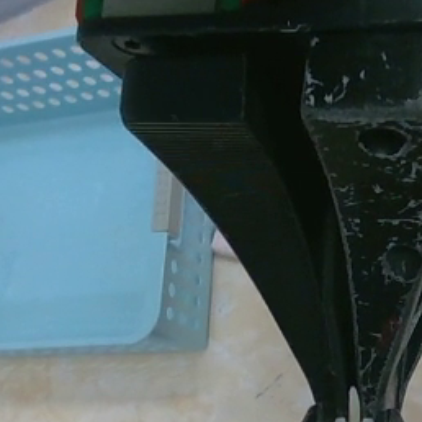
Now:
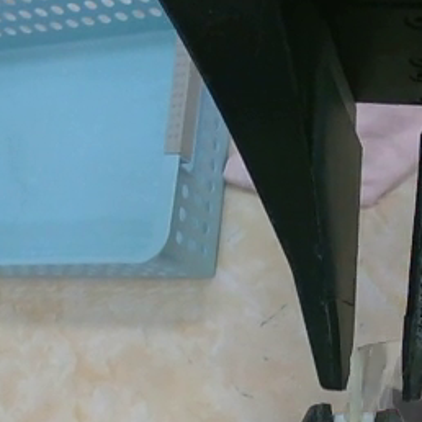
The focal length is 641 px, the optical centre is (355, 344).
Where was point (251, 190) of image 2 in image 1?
[240, 260]
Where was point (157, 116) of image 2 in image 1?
[143, 190]
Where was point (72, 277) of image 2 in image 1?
[61, 354]
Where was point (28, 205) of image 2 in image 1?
[14, 283]
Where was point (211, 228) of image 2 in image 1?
[202, 300]
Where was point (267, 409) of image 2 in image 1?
out of view
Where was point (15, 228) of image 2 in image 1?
[1, 306]
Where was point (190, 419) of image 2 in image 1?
out of view
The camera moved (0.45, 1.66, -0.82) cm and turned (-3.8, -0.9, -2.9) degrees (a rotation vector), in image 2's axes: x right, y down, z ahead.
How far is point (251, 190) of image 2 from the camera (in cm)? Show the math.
Match in image 1: (240, 260)
Lens distortion: small
Corrected for the turn = (240, 260) rotated by (3.8, 0.9, 2.9) degrees = (255, 211)
Shift in y = 211 - 190 = 21 px
Pixels from centre = 211 - 344 = -133 px
Depth = (focal length * move down - pixels from centre * move ahead) / shift = (641 * 1.66 - (-133) * (-0.82)) / 21 = (1064.06 - 109.06) / 21 = 955 / 21 = 45.5 cm
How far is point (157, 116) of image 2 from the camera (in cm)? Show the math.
Match in image 1: (143, 190)
Lens distortion: small
Corrected for the turn = (143, 190) rotated by (3.8, 0.9, 2.9) degrees = (159, 135)
Shift in y = 135 - 116 = 19 px
Pixels from centre = 135 - 344 = -209 px
Depth = (focal length * move down - pixels from centre * move ahead) / shift = (641 * 1.66 - (-209) * (-0.82)) / 19 = (1064.06 - 171.38) / 19 = 892.68 / 19 = 47.0 cm
